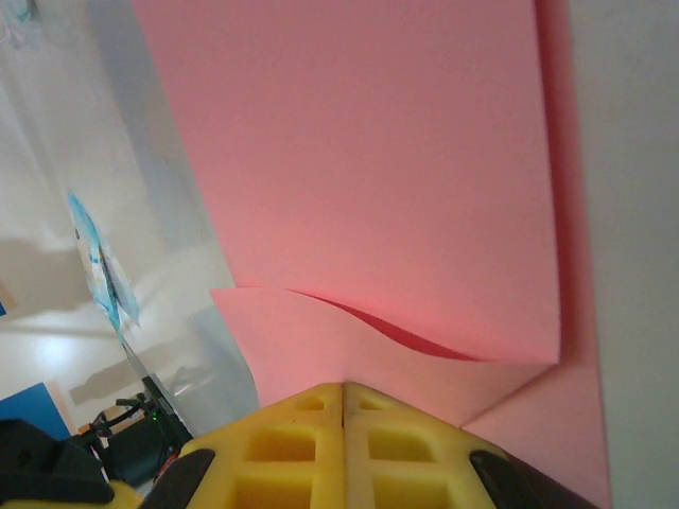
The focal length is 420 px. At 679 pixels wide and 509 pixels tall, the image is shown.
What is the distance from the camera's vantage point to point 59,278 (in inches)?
25.76

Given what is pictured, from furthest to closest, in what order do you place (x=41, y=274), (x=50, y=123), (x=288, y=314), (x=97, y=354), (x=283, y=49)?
1. (x=97, y=354)
2. (x=41, y=274)
3. (x=50, y=123)
4. (x=288, y=314)
5. (x=283, y=49)

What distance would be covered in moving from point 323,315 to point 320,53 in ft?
0.164

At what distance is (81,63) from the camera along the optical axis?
195mm

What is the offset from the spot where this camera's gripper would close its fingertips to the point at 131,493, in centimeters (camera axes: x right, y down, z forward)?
(-5.9, 3.3, 2.2)

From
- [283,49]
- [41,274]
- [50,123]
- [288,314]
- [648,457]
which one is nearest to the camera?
[648,457]

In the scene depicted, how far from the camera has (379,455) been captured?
0.073 m

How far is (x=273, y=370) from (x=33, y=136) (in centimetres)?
67.1

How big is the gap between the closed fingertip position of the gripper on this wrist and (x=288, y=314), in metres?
0.024

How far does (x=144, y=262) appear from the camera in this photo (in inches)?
10.00

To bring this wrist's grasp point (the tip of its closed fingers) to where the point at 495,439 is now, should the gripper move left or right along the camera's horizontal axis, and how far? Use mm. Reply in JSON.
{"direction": "right", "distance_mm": 23}

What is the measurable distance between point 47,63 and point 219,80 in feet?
0.886

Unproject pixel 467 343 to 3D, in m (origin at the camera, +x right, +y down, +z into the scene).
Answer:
(0.019, 0.013, 0.060)

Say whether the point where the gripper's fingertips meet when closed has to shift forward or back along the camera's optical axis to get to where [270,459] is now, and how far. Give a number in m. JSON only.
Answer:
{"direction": "back", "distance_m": 0.021}

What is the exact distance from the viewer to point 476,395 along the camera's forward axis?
0.062 meters

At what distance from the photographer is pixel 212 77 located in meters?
0.090

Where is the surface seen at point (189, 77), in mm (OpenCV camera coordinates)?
(-36, -43, 100)

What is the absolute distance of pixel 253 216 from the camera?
0.099 meters

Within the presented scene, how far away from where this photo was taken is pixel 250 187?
0.095m

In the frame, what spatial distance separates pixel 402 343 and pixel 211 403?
0.718ft

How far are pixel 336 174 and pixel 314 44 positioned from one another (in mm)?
20

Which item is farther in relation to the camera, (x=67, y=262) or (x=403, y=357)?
(x=67, y=262)

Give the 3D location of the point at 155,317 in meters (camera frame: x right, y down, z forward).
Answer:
(-0.134, 0.046, 0.306)

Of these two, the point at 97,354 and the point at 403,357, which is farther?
the point at 97,354

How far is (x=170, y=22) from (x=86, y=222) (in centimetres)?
39.1

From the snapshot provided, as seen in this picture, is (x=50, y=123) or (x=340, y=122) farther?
(x=50, y=123)

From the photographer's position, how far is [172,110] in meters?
0.114
